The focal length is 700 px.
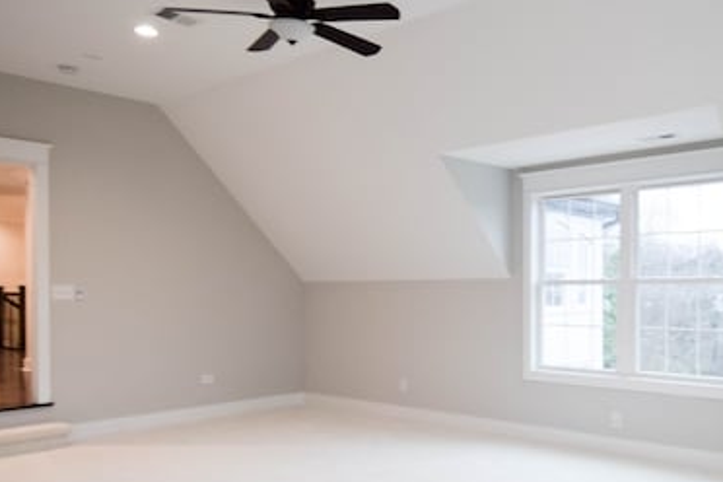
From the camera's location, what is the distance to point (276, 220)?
7.13 m

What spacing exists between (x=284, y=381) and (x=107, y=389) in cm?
181

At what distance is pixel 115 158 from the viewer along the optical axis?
21.3 ft

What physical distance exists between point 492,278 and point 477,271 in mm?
154

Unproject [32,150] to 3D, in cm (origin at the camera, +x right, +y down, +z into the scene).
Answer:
(-256, -69, 605)

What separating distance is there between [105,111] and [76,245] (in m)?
1.18

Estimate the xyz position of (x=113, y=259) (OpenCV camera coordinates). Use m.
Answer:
(-2.11, 0.18, 6.43)

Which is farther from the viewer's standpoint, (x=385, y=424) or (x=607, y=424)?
(x=385, y=424)

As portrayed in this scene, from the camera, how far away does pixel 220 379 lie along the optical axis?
275 inches

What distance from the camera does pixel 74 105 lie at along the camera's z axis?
6.30 m

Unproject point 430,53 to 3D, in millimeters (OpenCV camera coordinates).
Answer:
(451, -1171, 4509)

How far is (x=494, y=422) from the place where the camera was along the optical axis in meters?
5.82

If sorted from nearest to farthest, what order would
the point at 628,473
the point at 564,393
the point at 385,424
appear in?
the point at 628,473, the point at 564,393, the point at 385,424

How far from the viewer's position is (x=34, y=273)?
6057mm

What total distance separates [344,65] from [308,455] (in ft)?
9.27

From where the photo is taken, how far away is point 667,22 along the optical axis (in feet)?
11.4

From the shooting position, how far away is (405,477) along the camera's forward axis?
4.51 metres

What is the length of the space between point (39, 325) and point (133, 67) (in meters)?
2.20

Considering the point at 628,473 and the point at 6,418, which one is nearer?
the point at 628,473

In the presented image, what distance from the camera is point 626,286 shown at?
506 centimetres

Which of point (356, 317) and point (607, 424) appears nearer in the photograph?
point (607, 424)

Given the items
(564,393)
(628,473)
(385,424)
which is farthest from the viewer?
(385,424)

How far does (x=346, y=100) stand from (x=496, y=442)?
289cm
